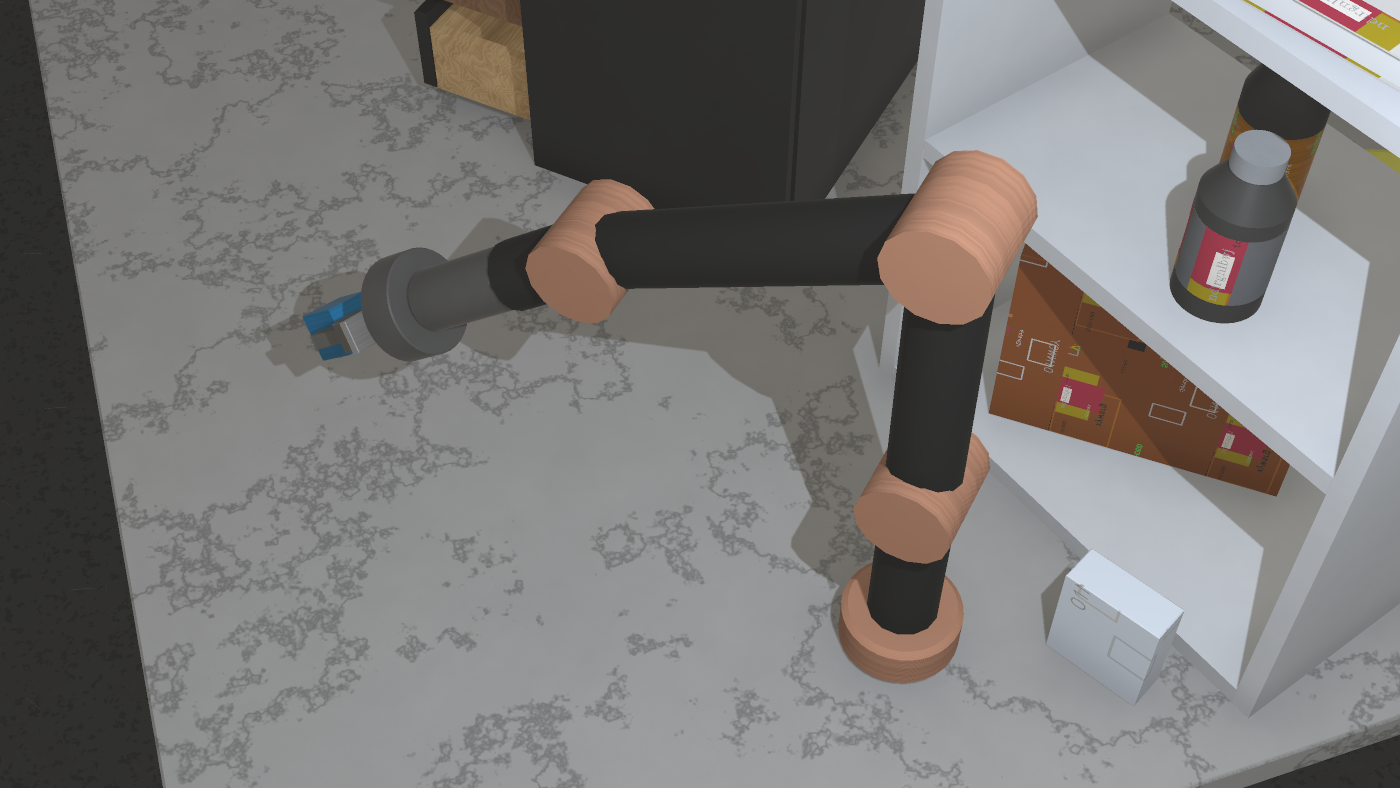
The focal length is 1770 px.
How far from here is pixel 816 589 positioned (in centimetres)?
118.4

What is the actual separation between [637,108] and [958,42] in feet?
1.108

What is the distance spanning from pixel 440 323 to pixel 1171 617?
49.4cm

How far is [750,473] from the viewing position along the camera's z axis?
1.247 m

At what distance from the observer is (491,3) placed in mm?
1383

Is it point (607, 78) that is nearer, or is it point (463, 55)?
point (607, 78)

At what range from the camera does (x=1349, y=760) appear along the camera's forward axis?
1814 mm

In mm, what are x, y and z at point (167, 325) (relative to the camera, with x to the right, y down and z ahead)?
(-401, -52, 1334)

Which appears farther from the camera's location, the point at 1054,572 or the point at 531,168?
the point at 531,168

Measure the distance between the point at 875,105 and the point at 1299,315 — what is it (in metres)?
0.519

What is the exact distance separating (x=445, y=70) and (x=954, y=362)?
690 mm

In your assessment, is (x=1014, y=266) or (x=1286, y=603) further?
(x=1014, y=266)

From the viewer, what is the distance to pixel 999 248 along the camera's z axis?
2.811 ft

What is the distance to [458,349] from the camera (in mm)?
1320

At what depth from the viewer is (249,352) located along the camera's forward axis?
1317mm

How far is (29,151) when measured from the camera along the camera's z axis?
2395 millimetres

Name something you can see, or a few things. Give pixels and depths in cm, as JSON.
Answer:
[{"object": "bottle", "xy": [1235, 231], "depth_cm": 97.0}]

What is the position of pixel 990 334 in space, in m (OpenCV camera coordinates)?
(0.215, -0.044, 1.313)
